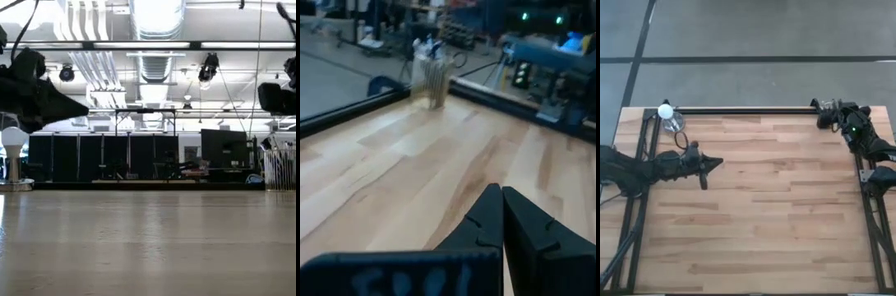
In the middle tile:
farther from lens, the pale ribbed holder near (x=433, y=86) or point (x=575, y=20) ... The pale ribbed holder near (x=433, y=86).
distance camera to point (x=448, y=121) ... 53.1 cm.
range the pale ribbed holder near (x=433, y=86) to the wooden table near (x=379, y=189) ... 29.8 cm.
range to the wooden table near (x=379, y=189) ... 32.2 cm.
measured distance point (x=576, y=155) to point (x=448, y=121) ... 26.6 cm.
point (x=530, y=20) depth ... 43.8 cm.
